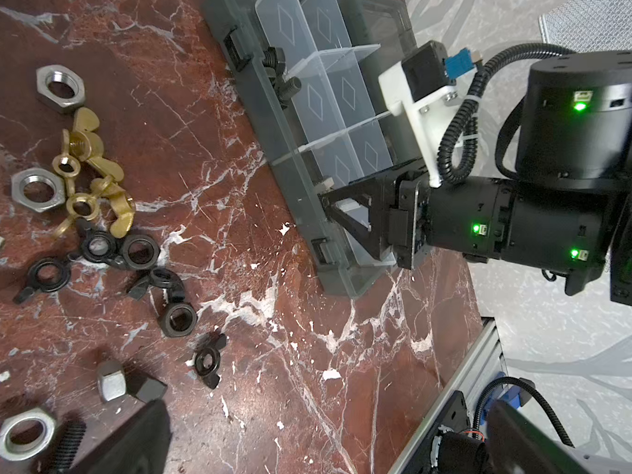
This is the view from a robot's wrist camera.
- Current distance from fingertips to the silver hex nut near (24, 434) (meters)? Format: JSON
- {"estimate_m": 0.202}
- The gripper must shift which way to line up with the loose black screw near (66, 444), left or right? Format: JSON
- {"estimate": "left"}
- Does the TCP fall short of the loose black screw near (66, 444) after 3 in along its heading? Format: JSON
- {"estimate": false}
